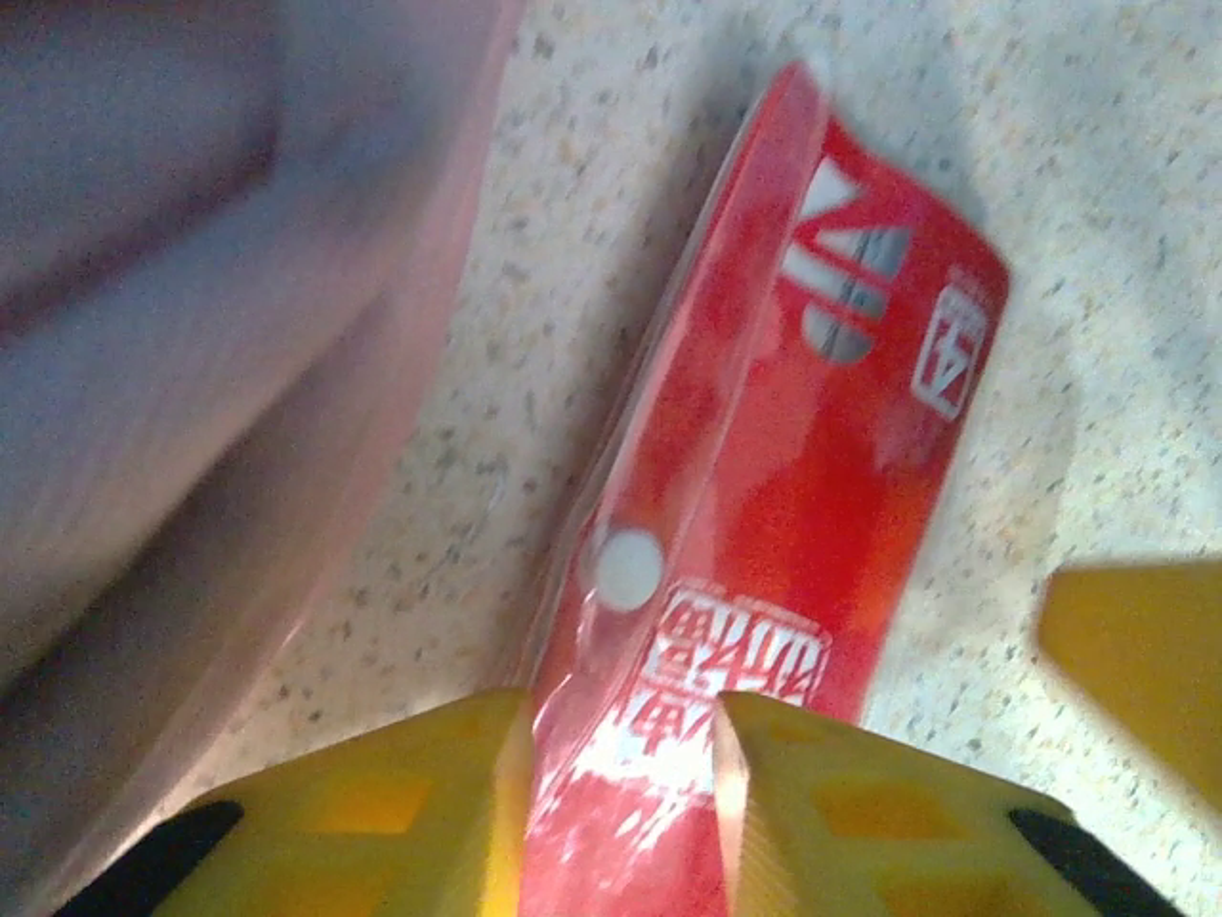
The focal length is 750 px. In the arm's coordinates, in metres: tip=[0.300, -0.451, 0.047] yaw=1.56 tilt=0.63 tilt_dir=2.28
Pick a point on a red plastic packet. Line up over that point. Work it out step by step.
Red plastic packet: at (802, 461)
Going straight down, the gripper lands at: (541, 664)
Offset right in the picture ≈ 0.047 m
Offset up in the picture ≈ 0.031 m
Picture right, in the arm's axes = (cos(yaw), sin(yaw)) = (cos(1.56), sin(1.56)) = (0.011, 1.000)
Picture up, in the arm's axes = (-sin(yaw), cos(yaw)) = (-1.000, 0.011)
Move = offset right · picture right + offset up · picture up = 0.047 · (0.011, 1.000) + 0.031 · (-1.000, 0.011) = (-0.030, 0.047) m
Target = tip + move = (0.300, -0.451) + (-0.030, 0.047) = (0.270, -0.404) m
Distance to move = √((-0.030)² + 0.047²) = 0.056 m
Lined up before the move (within 0.02 m)? 0.056 ≥ 0.02, so no
